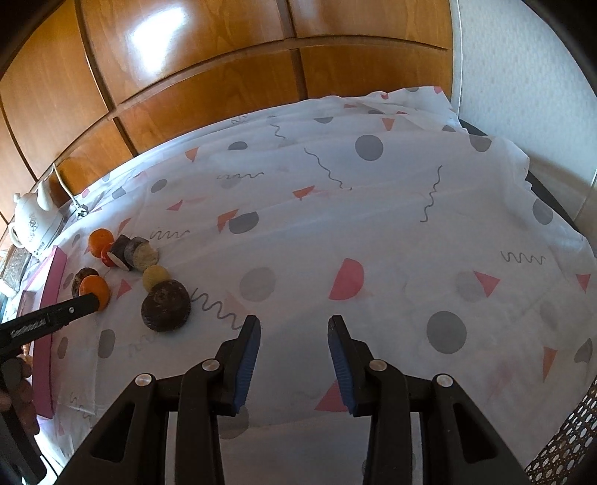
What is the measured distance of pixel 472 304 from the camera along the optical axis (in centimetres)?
12.8

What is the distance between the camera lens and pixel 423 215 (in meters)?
0.185

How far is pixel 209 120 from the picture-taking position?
38.2 centimetres

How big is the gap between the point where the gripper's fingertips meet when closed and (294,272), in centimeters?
5.2

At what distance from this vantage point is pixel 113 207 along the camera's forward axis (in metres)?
0.304

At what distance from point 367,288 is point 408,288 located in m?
0.030

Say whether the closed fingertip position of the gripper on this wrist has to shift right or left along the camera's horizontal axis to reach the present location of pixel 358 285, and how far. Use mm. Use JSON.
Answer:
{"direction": "right", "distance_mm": 45}

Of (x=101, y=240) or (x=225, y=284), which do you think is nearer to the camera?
(x=225, y=284)

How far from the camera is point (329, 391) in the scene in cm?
11.7

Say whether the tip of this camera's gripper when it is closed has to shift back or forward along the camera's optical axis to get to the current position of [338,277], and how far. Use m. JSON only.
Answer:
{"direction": "forward", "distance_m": 0.034}

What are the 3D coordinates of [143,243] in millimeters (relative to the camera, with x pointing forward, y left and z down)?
(193, 148, -16)

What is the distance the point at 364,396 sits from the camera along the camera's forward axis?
65 millimetres

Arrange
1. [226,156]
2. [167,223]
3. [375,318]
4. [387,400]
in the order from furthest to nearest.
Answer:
[226,156] → [167,223] → [375,318] → [387,400]

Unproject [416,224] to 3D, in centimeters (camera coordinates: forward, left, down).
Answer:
(18.0, -11.0, -3.2)

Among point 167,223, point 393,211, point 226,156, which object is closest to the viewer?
point 393,211

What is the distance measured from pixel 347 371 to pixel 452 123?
45.4 centimetres

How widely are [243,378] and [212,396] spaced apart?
1.6 cm

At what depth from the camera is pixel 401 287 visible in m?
0.149

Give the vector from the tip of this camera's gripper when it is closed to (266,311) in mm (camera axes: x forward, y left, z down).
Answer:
(28, 19, -1)

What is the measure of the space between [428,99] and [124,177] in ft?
2.064

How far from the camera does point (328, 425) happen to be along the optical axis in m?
0.104

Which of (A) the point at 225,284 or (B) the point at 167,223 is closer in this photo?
(A) the point at 225,284

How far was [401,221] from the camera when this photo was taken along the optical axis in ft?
0.607

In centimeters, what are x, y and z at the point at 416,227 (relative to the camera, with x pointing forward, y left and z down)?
(17.9, -10.8, -2.9)

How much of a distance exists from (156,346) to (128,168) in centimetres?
43.9

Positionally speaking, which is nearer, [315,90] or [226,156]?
[226,156]

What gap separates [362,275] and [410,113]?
13.29 inches
